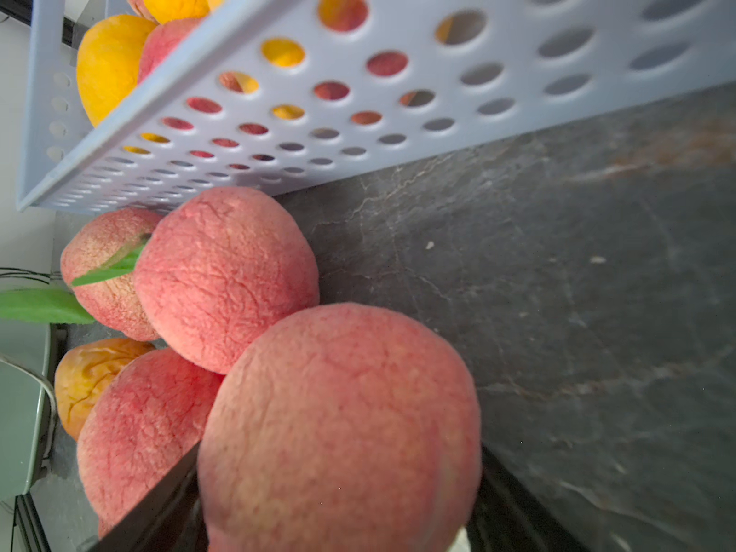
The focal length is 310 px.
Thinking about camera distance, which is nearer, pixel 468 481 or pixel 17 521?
pixel 468 481

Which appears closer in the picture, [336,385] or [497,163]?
[336,385]

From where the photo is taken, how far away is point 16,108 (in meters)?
0.453

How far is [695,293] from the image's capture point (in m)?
0.079

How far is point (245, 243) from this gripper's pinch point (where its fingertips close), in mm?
67

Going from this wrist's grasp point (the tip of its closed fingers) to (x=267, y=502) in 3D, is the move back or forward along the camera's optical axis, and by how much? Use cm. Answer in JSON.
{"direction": "back", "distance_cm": 3.8}

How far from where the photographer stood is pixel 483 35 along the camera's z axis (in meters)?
0.061

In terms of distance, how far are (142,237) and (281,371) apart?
13.0 centimetres

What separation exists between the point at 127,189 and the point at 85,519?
359mm

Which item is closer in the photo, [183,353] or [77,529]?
[183,353]

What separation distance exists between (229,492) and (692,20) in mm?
120

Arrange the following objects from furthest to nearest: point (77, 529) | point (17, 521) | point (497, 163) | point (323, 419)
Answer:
point (17, 521) > point (77, 529) > point (497, 163) > point (323, 419)

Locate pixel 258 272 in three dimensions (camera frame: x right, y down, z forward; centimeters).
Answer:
(-3.6, -0.1, 9.7)

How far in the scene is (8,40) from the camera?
0.445 m

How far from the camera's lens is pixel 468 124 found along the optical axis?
9.1cm

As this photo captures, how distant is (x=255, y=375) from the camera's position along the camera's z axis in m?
0.068

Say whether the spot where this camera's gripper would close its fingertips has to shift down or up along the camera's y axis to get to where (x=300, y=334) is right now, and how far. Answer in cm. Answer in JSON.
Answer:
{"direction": "up", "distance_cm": 3.7}

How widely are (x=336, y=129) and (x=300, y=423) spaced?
0.076 metres

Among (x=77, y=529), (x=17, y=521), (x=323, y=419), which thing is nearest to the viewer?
(x=323, y=419)

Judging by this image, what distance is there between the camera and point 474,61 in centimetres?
6.8

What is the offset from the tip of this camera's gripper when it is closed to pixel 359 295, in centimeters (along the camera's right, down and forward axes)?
(0.5, -4.3, 3.4)

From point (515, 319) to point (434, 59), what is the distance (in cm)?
7.0

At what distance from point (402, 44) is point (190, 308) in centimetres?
8.7

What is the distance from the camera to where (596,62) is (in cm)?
7.0

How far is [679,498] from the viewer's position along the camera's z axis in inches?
3.10

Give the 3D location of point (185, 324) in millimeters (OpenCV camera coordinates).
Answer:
(-59, 15, 94)

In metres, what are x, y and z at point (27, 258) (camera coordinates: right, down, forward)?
(-0.584, -0.028, 0.473)
